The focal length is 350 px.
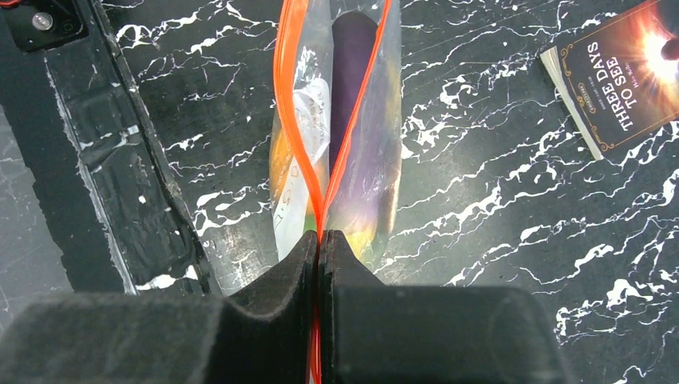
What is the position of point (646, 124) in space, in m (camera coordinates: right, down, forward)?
(0.367, -0.085, 0.411)

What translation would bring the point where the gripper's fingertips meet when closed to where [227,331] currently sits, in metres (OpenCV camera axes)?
(-0.005, -0.001, -0.108)

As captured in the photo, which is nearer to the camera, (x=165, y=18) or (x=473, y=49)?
(x=165, y=18)

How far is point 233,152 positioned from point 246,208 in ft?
0.20

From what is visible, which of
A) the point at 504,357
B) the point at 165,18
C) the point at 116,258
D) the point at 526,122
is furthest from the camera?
the point at 526,122

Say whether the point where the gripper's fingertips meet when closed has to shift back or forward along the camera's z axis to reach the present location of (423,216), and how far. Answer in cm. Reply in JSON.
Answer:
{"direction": "forward", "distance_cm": 23.8}

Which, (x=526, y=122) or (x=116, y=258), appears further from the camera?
(x=526, y=122)

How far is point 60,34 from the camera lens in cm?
36.4

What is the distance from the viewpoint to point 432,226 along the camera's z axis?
38.8cm

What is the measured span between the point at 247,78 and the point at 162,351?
15.32 inches

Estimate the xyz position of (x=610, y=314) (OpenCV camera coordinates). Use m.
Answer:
(0.314, 0.138, 0.398)

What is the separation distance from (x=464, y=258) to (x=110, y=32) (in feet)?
1.51

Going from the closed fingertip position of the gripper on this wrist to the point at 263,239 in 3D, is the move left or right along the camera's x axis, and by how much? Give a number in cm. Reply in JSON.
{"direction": "left", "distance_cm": 7.3}

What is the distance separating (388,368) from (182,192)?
378mm

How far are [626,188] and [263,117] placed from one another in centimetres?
43.6

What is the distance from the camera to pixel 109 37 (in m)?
0.37

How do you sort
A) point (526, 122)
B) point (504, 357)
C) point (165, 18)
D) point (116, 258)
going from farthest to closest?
point (526, 122) > point (165, 18) > point (116, 258) > point (504, 357)

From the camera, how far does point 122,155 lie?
1.198 feet

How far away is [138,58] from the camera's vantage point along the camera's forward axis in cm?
37.4

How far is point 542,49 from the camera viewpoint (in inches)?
16.41

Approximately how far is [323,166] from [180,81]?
276 millimetres

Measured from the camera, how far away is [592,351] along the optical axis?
1.288 feet

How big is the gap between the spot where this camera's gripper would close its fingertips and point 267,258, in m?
0.23

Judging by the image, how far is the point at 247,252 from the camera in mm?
368

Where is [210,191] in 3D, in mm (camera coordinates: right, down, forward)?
(-137, -4, 369)

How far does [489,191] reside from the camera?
0.40 meters
